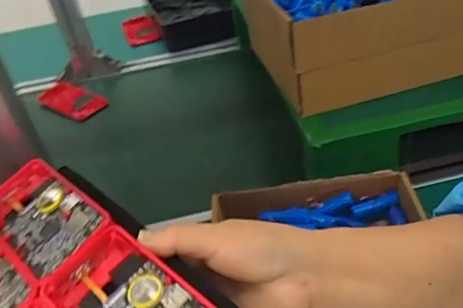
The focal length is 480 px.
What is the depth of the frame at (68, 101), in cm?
82.1
